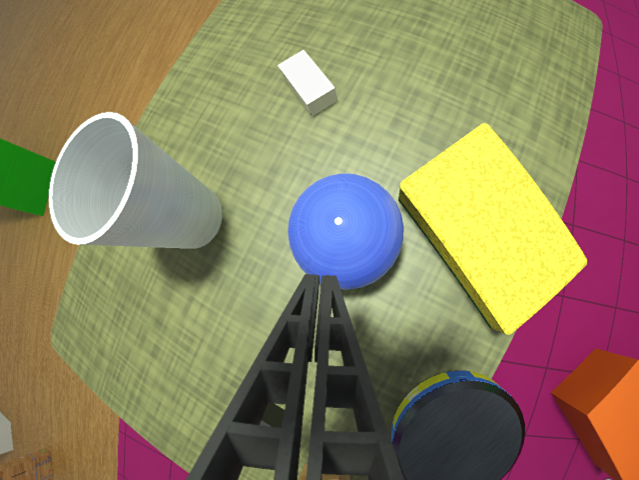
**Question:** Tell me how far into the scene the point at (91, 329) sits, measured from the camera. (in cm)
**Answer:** ~26.6cm

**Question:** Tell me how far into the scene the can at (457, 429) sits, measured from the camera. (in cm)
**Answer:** ~17.3cm

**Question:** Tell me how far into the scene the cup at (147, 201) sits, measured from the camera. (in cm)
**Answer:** ~15.6cm

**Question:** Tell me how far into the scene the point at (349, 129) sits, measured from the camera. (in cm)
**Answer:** ~24.5cm

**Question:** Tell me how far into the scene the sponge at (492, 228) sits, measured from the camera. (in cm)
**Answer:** ~18.4cm

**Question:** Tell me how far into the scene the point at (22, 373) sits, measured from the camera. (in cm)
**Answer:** ~120.5cm

